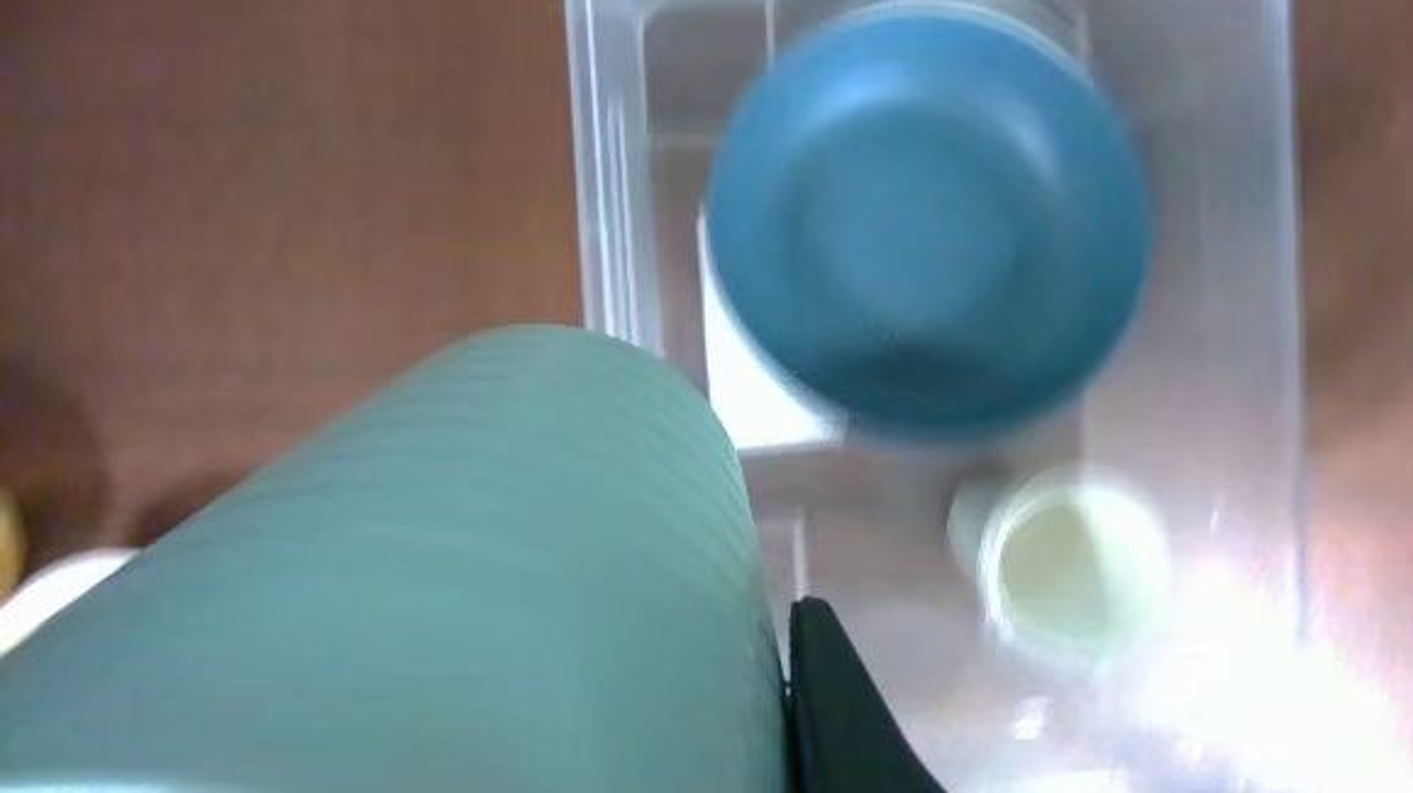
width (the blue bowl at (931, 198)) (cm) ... 20
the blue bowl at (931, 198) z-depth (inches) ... 16
